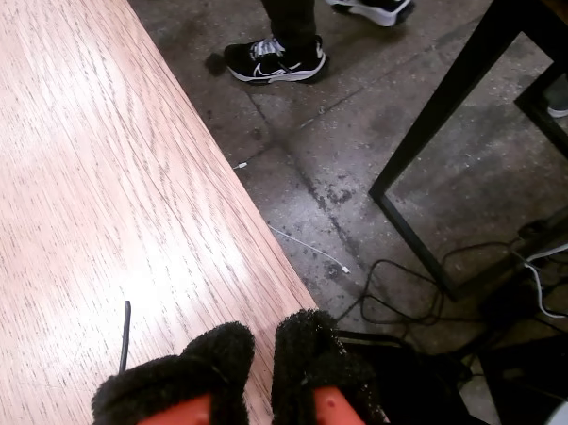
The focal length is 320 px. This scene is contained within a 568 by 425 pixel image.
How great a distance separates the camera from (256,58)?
0.555 metres

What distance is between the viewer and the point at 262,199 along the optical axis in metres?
0.556

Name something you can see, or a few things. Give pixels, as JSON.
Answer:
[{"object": "thin black wire", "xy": [125, 335]}]

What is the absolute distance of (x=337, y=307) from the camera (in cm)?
54.5

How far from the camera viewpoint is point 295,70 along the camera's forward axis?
0.561m
